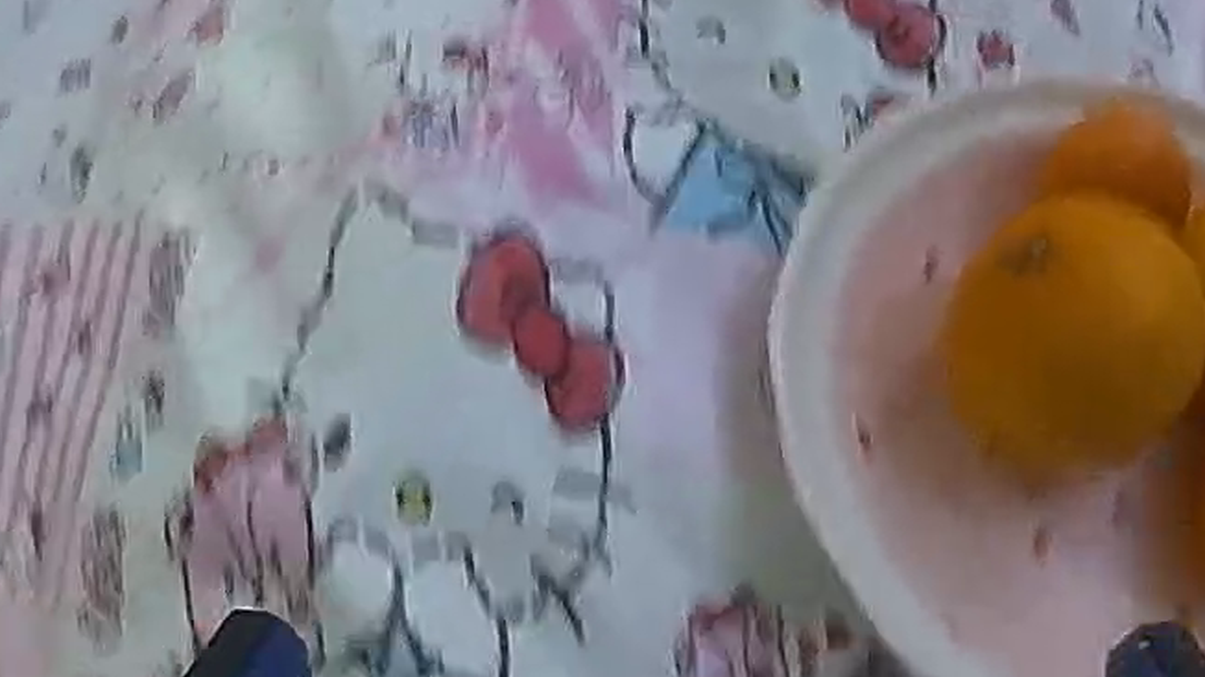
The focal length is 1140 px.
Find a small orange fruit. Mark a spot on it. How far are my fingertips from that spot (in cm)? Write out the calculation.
Where the fingertips would meet: at (699, 624), depth ≈ 13.1 cm
Small orange fruit: at (1080, 321), depth ≈ 22.9 cm
Ahead = object depth - fingertip depth = 22.9 - 13.1 = 9.8 cm
Right of the fingertips ≈ 7.9 cm
Down from the fingertips ≈ -3.6 cm
Straight-line distance = √(ahead² + right² + down²) = √(9.8² + 7.9² + (-3.6)²) = 13.1 cm
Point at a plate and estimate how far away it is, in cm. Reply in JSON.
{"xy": [997, 589], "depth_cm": 24.7}
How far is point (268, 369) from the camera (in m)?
0.231
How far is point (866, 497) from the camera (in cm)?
24.4
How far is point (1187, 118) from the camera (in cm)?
30.3
